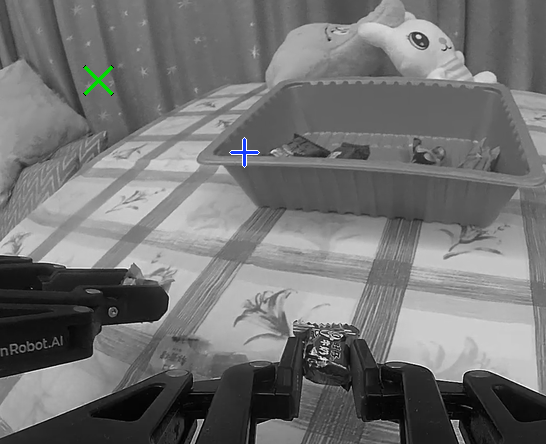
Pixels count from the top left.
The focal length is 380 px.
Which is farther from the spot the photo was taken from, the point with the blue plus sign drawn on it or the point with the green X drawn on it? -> the point with the green X drawn on it
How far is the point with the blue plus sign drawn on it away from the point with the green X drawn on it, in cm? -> around 94.9 cm
